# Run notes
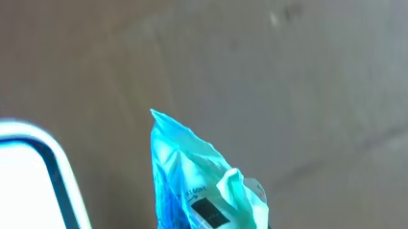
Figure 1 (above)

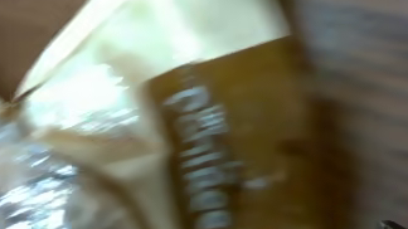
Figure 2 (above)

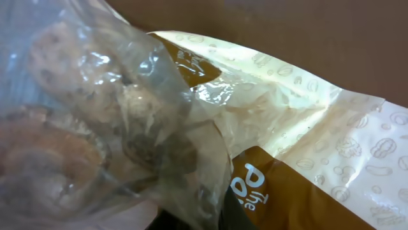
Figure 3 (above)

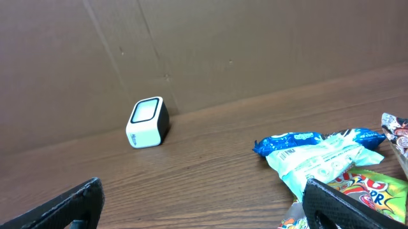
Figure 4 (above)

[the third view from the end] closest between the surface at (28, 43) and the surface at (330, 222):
The surface at (330, 222).
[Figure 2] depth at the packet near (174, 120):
15.9 cm.
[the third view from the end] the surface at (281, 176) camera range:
15.9 cm.
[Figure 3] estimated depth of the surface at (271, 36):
38.0 cm.
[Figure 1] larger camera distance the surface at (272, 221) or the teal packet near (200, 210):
The surface at (272, 221).
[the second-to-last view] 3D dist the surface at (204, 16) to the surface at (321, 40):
21.3 cm.
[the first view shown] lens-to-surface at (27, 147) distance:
15.8 cm.
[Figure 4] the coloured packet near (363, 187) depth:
24.0 cm.
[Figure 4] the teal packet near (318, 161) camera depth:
25.2 cm.
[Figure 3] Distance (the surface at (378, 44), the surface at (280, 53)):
15.2 cm.
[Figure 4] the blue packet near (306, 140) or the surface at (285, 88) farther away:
The surface at (285, 88).
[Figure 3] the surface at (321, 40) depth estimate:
35.8 cm.
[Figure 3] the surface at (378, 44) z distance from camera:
33.3 cm.
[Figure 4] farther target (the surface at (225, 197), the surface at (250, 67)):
The surface at (250, 67).
